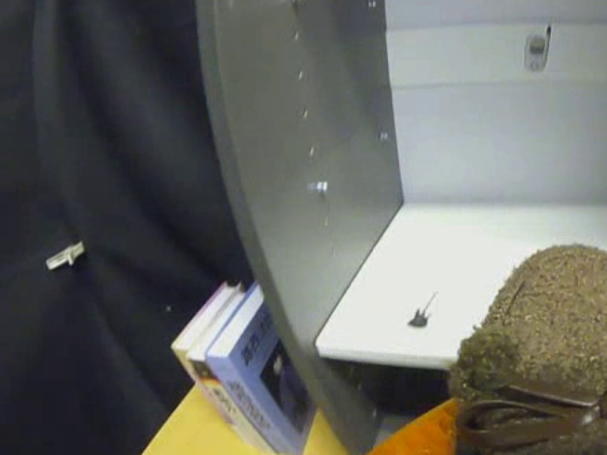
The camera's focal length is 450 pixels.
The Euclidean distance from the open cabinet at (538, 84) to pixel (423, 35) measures 14.4 cm.
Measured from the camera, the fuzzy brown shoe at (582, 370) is 9.5 cm away.
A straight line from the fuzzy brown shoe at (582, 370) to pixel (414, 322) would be 23.7 cm long.
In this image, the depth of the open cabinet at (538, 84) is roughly 40.9 cm.
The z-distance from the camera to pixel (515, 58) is 40.9 cm.
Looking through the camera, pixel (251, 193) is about 27.6 cm away.
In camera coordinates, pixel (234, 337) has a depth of 48.5 cm.
